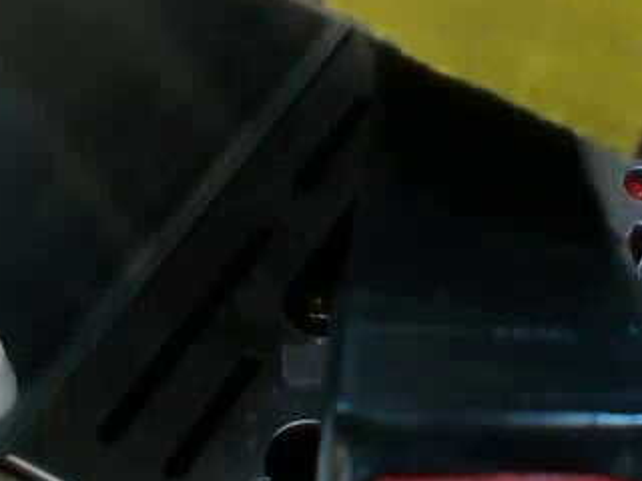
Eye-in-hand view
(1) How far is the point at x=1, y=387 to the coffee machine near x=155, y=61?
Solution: ~71 millimetres
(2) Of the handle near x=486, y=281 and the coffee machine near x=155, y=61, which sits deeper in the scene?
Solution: The coffee machine
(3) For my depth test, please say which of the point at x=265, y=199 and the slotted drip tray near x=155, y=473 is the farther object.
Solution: The point at x=265, y=199
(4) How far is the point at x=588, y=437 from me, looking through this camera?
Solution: ~88 millimetres
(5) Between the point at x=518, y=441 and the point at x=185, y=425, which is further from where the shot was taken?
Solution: The point at x=185, y=425
